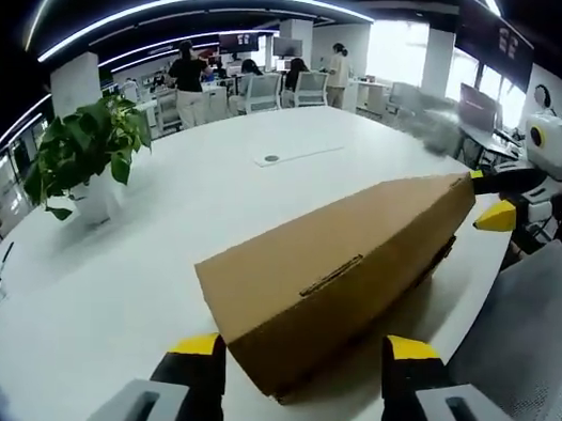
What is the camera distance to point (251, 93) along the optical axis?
241.1 cm

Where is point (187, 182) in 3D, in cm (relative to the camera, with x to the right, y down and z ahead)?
(-24.3, -7.7, 54.9)

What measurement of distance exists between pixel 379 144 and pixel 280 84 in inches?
91.36

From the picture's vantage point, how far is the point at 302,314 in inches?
3.78

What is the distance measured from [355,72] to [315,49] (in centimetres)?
147.4

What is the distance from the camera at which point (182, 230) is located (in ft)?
1.31

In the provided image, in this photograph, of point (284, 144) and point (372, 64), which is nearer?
point (284, 144)

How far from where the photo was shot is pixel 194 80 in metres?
2.25

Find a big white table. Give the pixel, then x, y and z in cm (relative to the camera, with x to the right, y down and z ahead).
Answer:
(113, 275), at (-30.9, 10.5, 31.5)

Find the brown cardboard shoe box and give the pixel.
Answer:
(337, 280)

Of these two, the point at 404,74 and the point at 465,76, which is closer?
the point at 465,76

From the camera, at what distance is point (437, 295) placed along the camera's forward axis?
0.26 meters

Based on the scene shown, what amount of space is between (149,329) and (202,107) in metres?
2.80

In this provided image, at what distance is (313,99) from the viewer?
9.536 ft

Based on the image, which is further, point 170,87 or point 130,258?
point 170,87

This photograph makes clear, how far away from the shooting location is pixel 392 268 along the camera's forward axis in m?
0.12

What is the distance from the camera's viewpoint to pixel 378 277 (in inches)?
4.66

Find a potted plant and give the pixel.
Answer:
(87, 153)

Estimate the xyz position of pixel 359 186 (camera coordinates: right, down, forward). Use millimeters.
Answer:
(181, -58, 501)

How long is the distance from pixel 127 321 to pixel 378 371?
34.9cm
